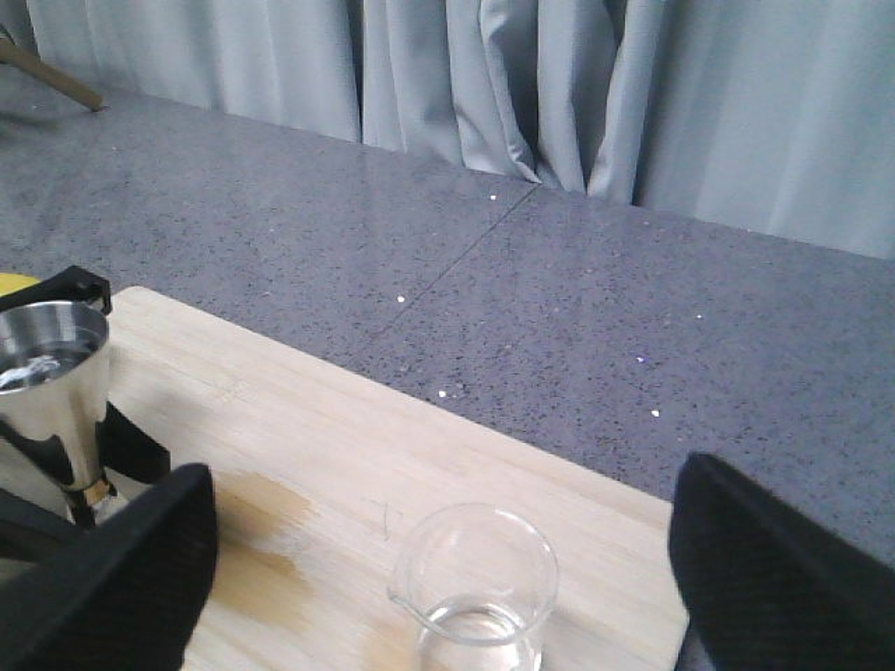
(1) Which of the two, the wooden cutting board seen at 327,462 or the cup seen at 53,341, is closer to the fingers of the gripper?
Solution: the cup
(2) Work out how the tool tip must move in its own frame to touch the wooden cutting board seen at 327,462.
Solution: left: 58 mm, then down: 107 mm, then forward: 185 mm
